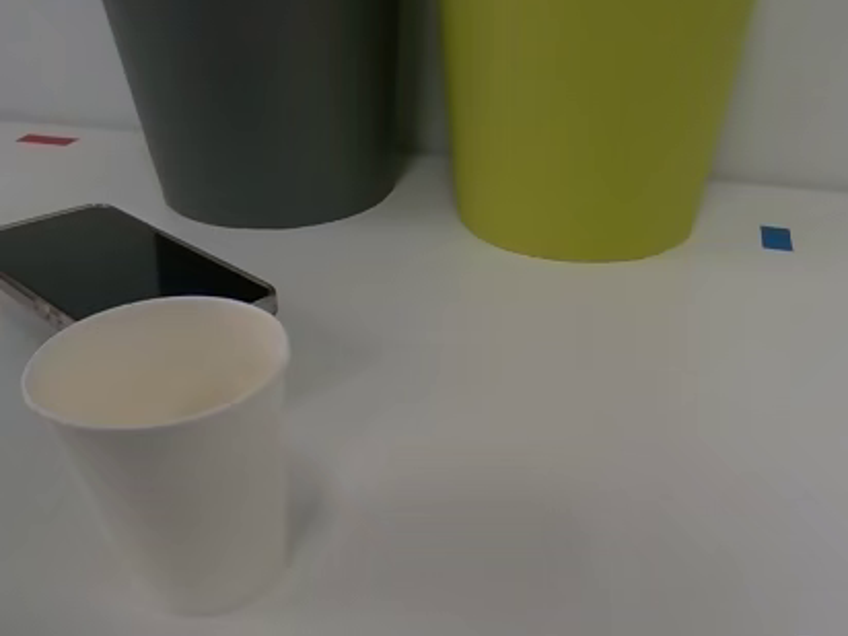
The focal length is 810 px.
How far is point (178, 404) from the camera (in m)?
0.273
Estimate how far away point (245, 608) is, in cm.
26.4
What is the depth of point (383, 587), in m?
0.273
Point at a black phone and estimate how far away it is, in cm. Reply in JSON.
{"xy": [62, 268], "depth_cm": 37.4}
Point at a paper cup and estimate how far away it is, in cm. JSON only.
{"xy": [180, 433], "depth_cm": 20.7}
